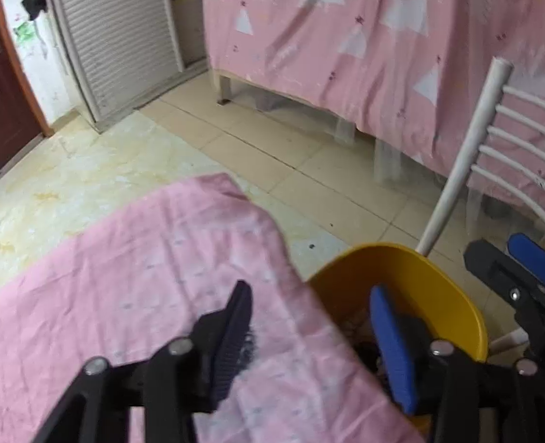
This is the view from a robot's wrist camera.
From the camera's point of view, which is nearer: the point at (541, 180) or the point at (431, 114)? -> the point at (541, 180)
From the camera's point of view, which is nearer: the point at (209, 140) or the point at (260, 361)? -> the point at (260, 361)
From the camera's point of view, which is nearer: the point at (105, 328) or the point at (208, 149)? -> the point at (105, 328)
